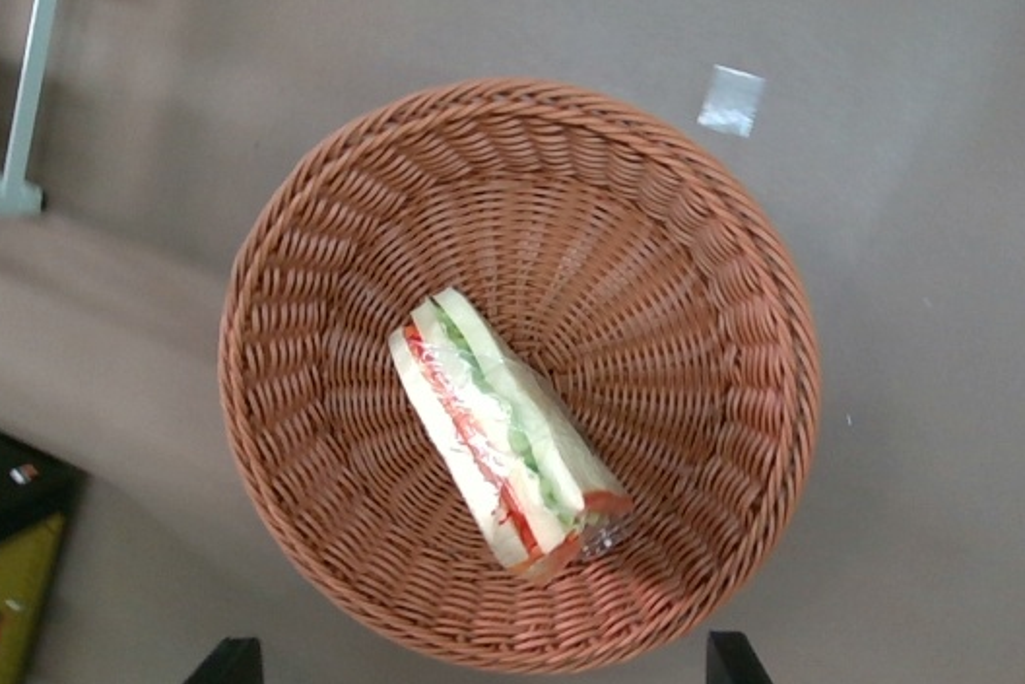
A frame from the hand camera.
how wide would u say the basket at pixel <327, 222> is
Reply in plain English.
Somewhere near 29.3cm.

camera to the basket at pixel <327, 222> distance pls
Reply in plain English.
About 37.6cm.

